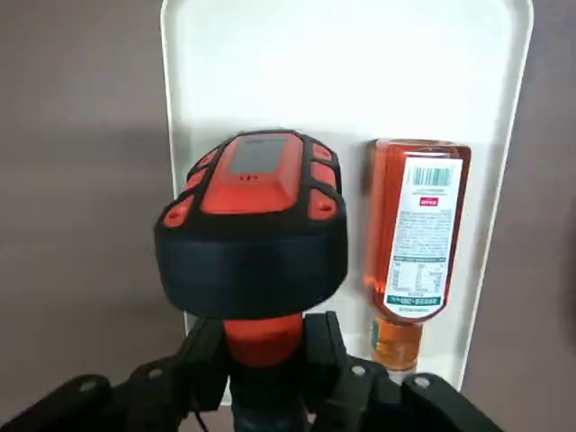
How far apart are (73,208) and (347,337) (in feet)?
0.906

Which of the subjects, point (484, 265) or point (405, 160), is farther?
point (484, 265)

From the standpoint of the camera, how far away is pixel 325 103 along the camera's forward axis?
272 mm

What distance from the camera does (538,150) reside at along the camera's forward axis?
0.908 feet

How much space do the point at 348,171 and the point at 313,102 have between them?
0.203 feet

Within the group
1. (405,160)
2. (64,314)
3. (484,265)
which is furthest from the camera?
(64,314)

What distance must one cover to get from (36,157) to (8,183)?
37mm

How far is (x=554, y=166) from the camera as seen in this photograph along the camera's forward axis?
280 millimetres

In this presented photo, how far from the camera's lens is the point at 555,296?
1.028 feet

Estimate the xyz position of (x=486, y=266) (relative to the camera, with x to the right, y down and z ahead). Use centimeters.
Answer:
(17.4, 4.2, 30.8)

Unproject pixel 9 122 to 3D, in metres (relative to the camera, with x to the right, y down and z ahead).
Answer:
(-0.232, -0.080, 0.285)

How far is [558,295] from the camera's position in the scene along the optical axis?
12.32 inches

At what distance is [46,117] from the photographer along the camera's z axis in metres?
0.282

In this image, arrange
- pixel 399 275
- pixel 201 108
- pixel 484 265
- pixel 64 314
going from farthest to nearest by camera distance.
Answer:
pixel 64 314
pixel 484 265
pixel 201 108
pixel 399 275

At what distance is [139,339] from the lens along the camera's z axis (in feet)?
1.120

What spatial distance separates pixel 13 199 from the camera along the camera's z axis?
30.4 cm

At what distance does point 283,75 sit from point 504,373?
0.347 metres

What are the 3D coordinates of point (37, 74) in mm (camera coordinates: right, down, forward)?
(-200, -115, 273)

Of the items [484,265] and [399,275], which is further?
[484,265]

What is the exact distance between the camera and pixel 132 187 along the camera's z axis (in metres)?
0.297

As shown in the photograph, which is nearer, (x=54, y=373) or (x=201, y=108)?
(x=201, y=108)

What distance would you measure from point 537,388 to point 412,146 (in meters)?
0.294

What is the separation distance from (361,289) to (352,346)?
0.062m
